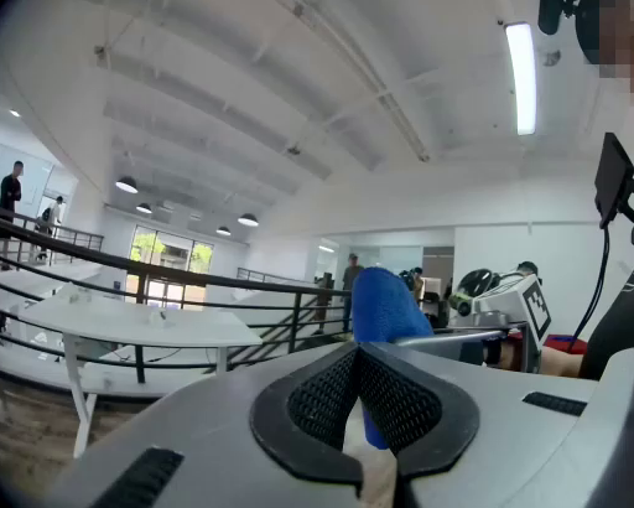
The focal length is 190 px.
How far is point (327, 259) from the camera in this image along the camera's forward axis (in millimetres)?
5417

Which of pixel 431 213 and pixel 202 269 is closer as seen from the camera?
pixel 431 213

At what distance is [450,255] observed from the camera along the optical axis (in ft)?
12.10

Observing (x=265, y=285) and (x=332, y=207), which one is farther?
(x=332, y=207)

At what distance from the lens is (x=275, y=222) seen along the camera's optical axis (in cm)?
596.7

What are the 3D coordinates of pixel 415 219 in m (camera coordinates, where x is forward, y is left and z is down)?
(2.751, -1.594, -0.566)

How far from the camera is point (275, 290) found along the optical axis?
1.85m

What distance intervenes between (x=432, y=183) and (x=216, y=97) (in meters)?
4.06

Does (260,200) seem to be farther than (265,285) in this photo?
Yes

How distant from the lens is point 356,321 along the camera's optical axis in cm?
14.7

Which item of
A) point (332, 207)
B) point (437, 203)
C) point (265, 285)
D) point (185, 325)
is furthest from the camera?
point (332, 207)

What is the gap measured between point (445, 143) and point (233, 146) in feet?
14.36

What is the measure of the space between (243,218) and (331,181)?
242.3cm

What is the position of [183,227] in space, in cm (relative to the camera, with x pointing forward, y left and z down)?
(619.4, 477.1, -91.1)

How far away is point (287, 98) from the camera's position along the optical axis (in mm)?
2292

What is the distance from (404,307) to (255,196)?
6.39m

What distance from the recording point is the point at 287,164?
431.8 centimetres

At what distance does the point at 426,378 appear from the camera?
59mm

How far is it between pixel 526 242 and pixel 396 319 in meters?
2.92

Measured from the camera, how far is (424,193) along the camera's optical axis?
2.66 metres

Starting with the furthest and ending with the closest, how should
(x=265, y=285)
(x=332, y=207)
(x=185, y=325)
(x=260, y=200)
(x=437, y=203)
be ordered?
(x=260, y=200), (x=332, y=207), (x=437, y=203), (x=265, y=285), (x=185, y=325)

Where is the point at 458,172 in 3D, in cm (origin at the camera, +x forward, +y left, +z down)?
(223.2, -214.3, -128.4)

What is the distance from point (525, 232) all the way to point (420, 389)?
118.14 inches
